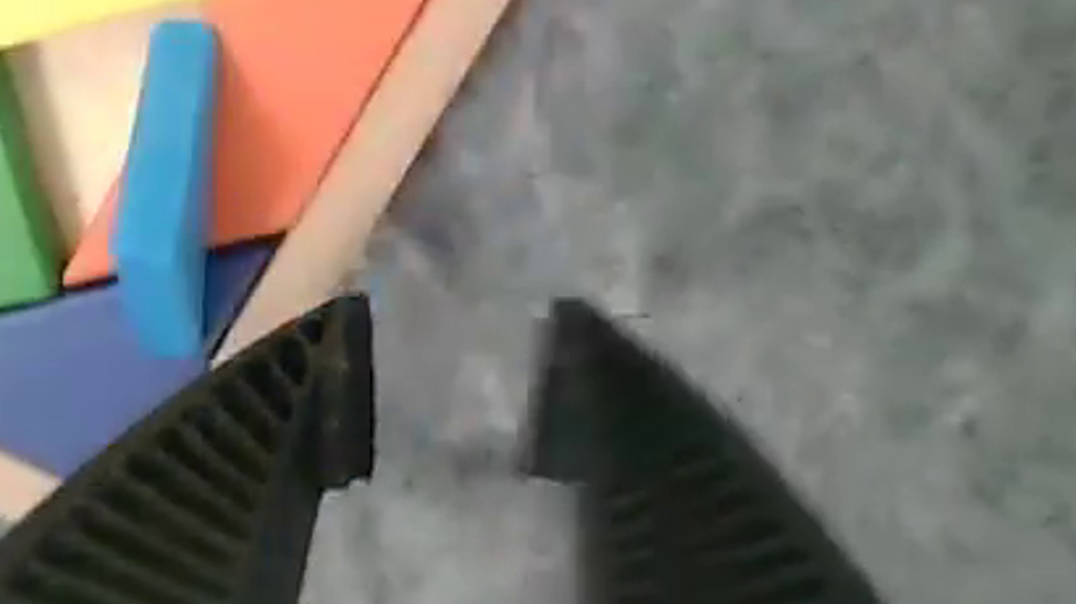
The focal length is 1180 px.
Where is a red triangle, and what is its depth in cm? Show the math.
Position in the image: (305, 38)
Endpoints: (205, 12), (363, 105)
Apparent size = √((363 − 205)² + (105 − 12)²) = 183 px
True size ≈ 2.5 cm
Depth = focal length × true size / apparent size = 1180 × 2.5 / 183 = 16.1 cm
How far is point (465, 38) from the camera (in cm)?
16.5
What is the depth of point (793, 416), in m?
0.19
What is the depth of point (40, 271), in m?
0.17
